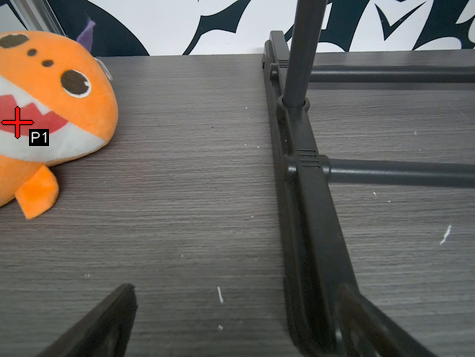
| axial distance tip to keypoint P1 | 10 centimetres. |
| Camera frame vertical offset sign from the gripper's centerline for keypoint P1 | Up. |
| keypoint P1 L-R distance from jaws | 17 centimetres left. |
